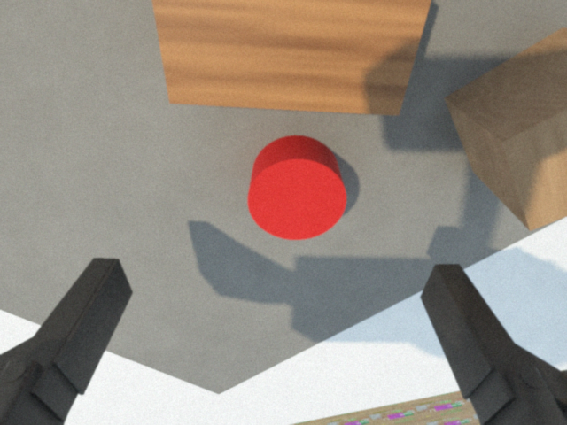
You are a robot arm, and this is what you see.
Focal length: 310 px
<question>State whether the cube at column 520, row 130 appears left or right of the gripper.</question>
<answer>right</answer>
<question>Which one is the hand closer to, pixel column 105, row 48 or the cylinder at column 296, row 189?</question>
<answer>cylinder at column 296, row 189</answer>
<question>Approach-axis distance from fingertips to pixel column 159, row 240, please. Use centimetres. Digits only.</question>
<answer>4.2</answer>
<question>Is 3.5 centimeters more than the distance from the fingertips to the block at column 291, row 53?</question>
<answer>no</answer>
<question>If I'm looking through this camera, how far away is the cube at column 520, row 130 in centimetres? Digits only.</question>
<answer>8.2</answer>
